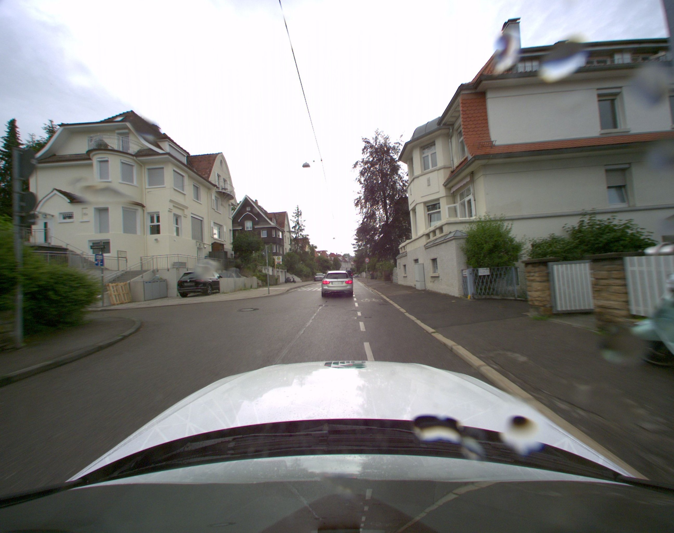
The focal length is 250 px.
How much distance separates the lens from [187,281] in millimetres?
15796

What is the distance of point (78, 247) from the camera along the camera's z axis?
18.0 metres

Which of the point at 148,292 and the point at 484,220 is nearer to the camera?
the point at 484,220

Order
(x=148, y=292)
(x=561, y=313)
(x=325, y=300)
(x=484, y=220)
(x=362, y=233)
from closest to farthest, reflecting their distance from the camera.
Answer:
1. (x=561, y=313)
2. (x=484, y=220)
3. (x=325, y=300)
4. (x=148, y=292)
5. (x=362, y=233)

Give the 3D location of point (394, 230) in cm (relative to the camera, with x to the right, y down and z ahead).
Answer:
(475, -300, 2258)

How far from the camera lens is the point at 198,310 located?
9.54m

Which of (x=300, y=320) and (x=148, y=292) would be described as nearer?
(x=300, y=320)

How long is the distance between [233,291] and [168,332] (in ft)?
45.0

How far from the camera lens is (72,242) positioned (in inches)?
711

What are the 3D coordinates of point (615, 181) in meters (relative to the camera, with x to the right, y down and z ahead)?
(11.58, -3.48, 10.66)

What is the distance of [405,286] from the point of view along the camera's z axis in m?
16.9

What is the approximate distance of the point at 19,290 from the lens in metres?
4.67

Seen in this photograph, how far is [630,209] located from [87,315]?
19.6m

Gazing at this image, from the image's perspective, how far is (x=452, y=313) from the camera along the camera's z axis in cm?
713

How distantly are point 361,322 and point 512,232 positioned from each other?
8.00m

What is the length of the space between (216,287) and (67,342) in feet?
42.2

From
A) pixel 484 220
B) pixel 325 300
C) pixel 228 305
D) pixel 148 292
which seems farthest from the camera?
pixel 148 292

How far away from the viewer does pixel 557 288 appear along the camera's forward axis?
18.1 ft

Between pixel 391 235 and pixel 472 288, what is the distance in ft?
45.1

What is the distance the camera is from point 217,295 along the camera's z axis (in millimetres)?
16386

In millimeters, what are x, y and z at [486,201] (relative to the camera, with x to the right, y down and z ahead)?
(6091, -2653, 10616)

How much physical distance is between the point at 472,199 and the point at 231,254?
1072 inches

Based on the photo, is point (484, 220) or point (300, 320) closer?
point (300, 320)
